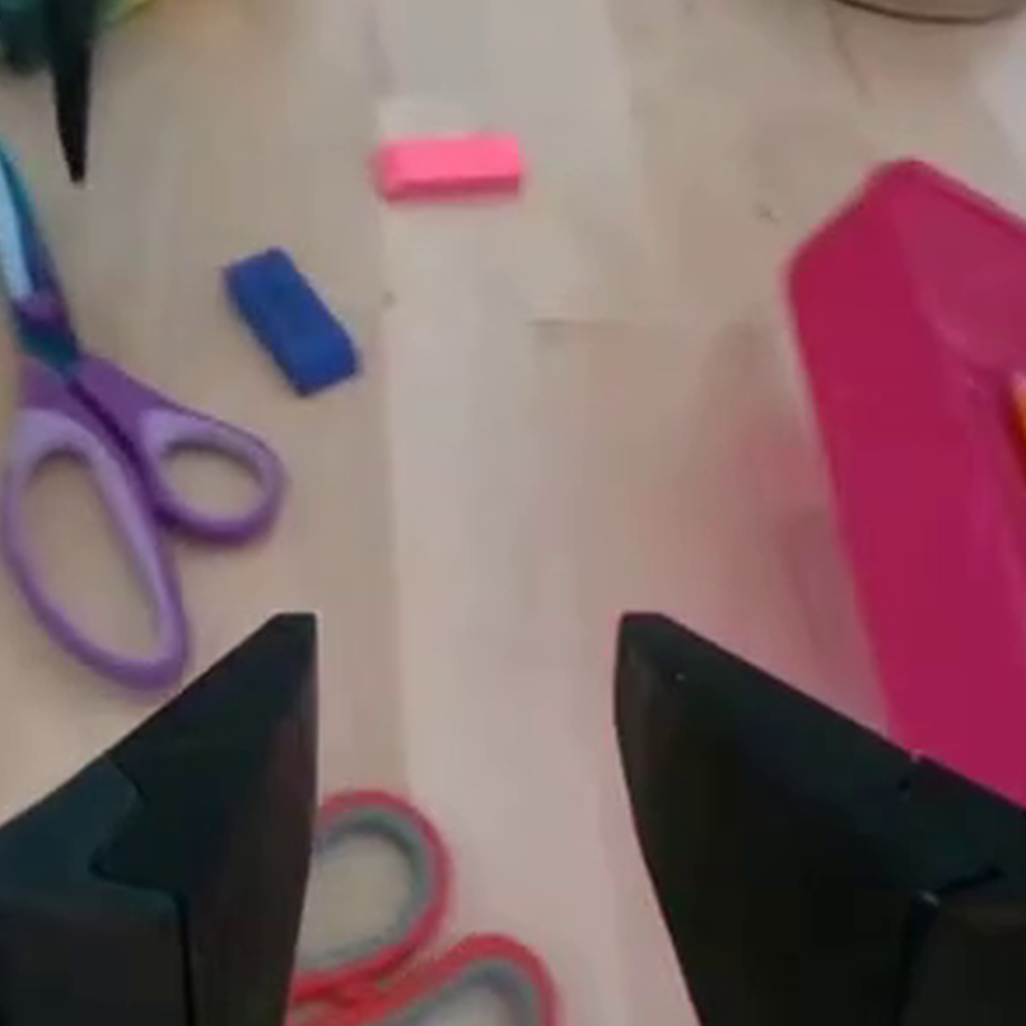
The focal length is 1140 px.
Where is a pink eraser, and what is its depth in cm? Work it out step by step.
Pixel: (446, 162)
Edges: (375, 171), (519, 161)
Size in pixels = √((519 − 375)² + (171 − 161)²) = 144 px
Real size ≈ 4.8 cm
Depth = focal length × real size / size in pixels = 1140 × 4.8 / 144 = 38.0 cm
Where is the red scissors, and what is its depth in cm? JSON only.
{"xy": [369, 985], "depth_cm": 23.9}
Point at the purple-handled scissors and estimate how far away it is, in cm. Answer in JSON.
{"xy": [96, 421], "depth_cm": 30.6}
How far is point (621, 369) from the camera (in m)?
0.34
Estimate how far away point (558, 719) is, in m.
0.28
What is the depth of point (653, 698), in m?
0.09
